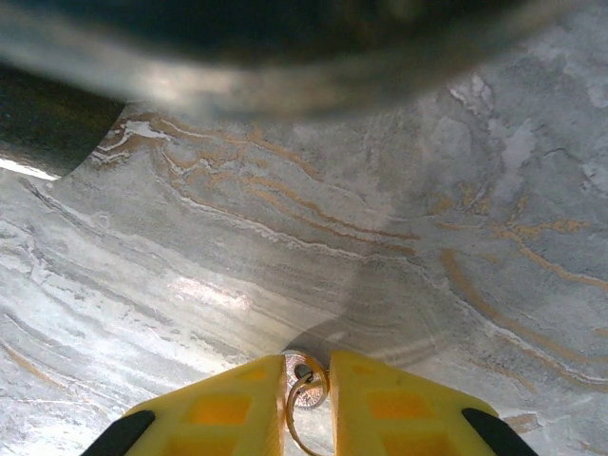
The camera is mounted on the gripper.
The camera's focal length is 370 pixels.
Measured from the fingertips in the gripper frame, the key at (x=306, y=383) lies 0.0 inches to the left, 0.4 inches down and 0.1 inches forward.
